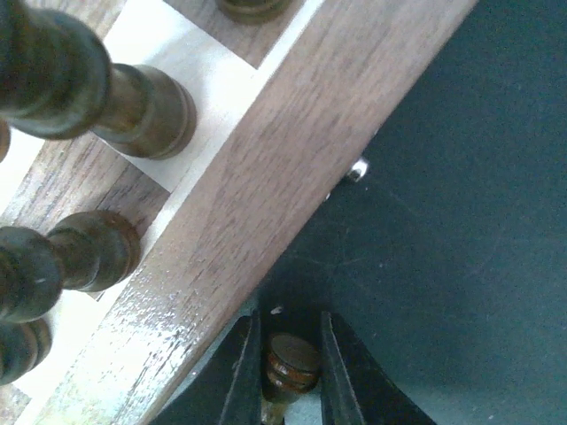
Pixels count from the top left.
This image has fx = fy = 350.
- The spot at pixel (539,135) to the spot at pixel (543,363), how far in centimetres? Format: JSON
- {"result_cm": 6.0}
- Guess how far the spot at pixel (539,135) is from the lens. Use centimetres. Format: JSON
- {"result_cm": 8.6}
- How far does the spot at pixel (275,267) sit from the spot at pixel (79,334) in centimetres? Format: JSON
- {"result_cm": 5.0}
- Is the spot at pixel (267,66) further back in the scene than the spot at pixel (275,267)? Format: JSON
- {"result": false}
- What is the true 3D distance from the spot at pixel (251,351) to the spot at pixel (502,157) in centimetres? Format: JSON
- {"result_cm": 7.9}
